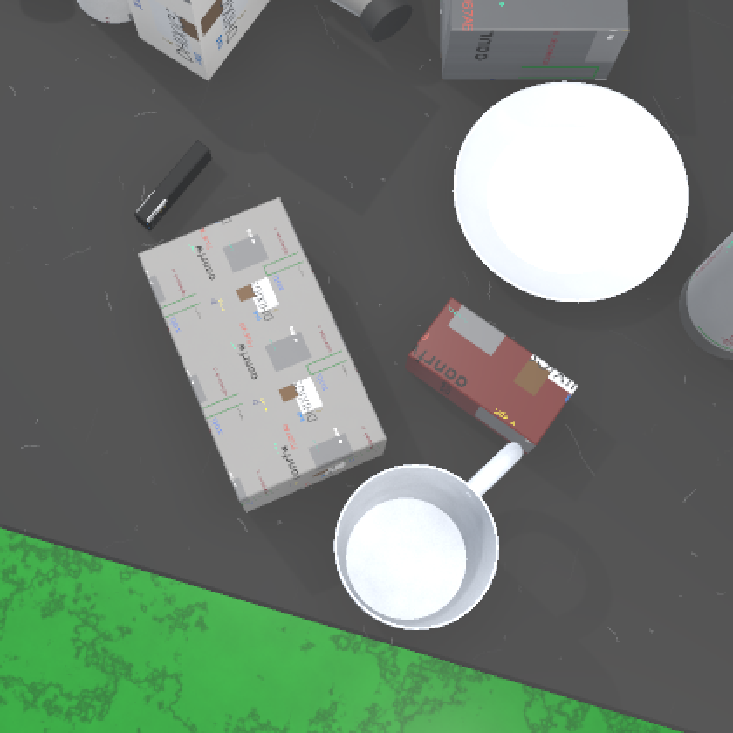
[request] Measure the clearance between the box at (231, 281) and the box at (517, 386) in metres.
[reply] 0.032 m.
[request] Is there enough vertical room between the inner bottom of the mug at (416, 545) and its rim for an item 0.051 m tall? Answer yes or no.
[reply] Yes.
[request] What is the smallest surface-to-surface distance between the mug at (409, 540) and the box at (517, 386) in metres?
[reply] 0.014 m.
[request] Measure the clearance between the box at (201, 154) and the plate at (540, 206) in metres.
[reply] 0.147 m.
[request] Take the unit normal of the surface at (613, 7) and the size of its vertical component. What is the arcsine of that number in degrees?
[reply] 90°.
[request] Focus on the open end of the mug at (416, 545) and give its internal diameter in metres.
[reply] 0.078 m.
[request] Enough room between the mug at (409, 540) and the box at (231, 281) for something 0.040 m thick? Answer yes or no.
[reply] No.
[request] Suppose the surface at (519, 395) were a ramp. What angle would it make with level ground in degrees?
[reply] 0°.
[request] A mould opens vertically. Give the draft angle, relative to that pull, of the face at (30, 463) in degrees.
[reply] 90°.
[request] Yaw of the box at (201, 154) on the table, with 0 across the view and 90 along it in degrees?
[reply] 53°.
